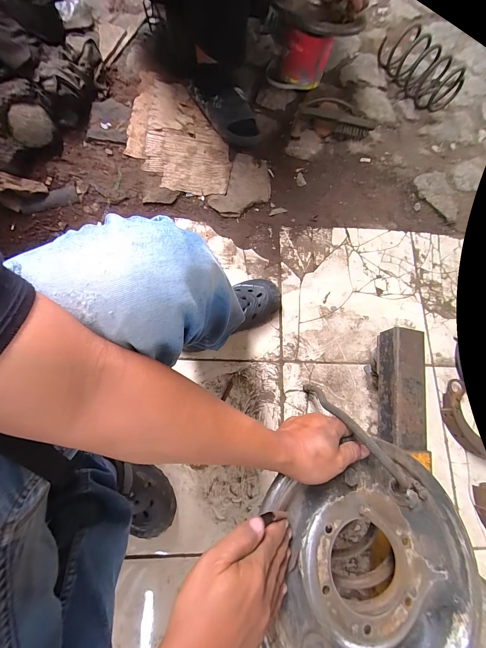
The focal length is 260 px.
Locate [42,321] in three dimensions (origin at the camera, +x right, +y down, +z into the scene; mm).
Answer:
(-124, -2, 162)

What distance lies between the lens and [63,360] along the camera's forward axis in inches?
6.56

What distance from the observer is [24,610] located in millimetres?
264

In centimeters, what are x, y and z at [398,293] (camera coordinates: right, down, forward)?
(42.8, -8.5, 71.7)

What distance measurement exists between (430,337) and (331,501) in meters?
0.57

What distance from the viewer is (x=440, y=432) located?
2.056ft

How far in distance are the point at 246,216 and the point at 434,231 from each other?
22.00 inches

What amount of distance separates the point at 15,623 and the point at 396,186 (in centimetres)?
113.0

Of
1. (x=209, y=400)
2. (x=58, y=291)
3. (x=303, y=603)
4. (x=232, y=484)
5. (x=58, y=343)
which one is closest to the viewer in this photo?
(x=58, y=343)

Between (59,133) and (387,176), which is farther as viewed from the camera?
(387,176)

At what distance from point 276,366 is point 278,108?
2.625 ft

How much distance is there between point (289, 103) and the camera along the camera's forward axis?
32.50 inches

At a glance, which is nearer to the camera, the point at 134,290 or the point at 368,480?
the point at 134,290

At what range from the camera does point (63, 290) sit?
0.18 metres

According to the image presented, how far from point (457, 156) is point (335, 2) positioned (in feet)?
1.82

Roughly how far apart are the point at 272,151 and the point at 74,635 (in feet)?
3.43

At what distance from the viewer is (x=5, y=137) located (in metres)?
0.63

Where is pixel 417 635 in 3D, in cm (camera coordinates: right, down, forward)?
(20.1, 36.0, 30.2)

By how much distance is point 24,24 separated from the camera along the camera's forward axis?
656 mm

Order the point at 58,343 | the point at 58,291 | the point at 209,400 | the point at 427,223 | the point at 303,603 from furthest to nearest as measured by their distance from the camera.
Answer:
the point at 427,223 > the point at 303,603 > the point at 209,400 > the point at 58,291 > the point at 58,343

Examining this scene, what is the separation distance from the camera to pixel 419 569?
12.16 inches

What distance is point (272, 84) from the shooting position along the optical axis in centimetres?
81.5
